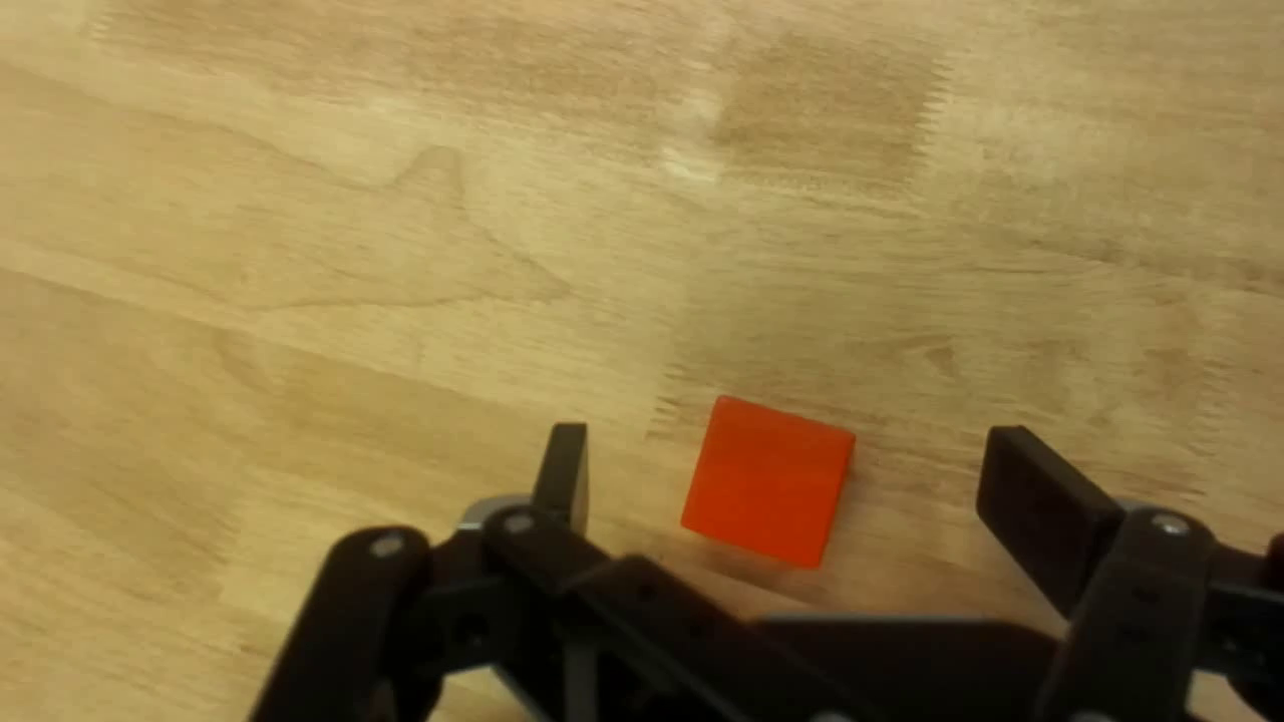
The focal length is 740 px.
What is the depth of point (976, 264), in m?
0.195
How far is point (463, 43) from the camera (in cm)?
22.9
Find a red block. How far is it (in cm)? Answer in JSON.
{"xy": [769, 482], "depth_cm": 16.6}
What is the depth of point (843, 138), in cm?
20.6
